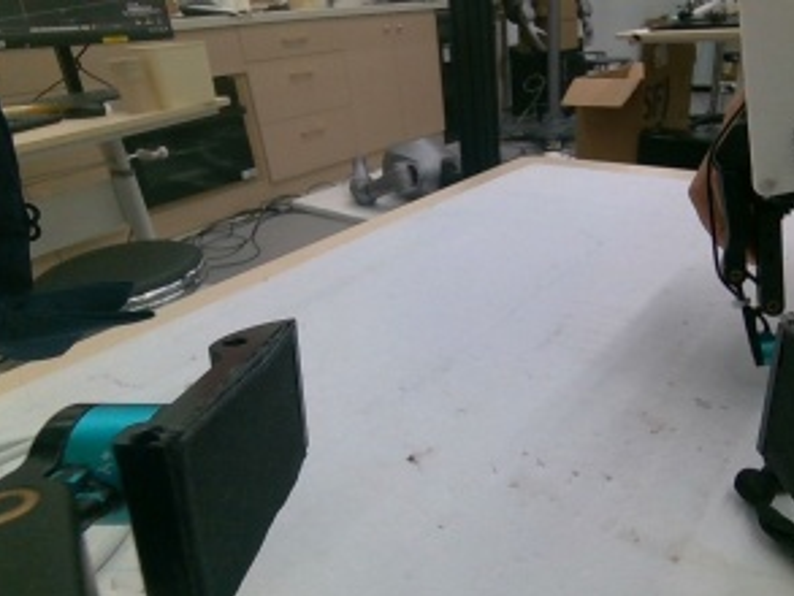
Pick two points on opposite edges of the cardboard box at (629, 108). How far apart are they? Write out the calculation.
True size: about 50.0 cm
Edge pixels: (579, 133), (689, 80)
Apparent size = sqrt((689 - 579)^2 + (133 - 80)^2) = 122 px
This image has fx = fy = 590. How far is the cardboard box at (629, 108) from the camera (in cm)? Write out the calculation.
Distance = focal length * true size / apparent size = 590 * 50.0 / 122 = 241.8 cm
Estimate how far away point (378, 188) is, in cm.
262.1
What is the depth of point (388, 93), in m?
3.287
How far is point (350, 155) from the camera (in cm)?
318.2
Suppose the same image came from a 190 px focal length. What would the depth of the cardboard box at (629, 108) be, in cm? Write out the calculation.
Distance = focal length * true size / apparent size = 190 * 50.0 / 122 = 77.9 cm
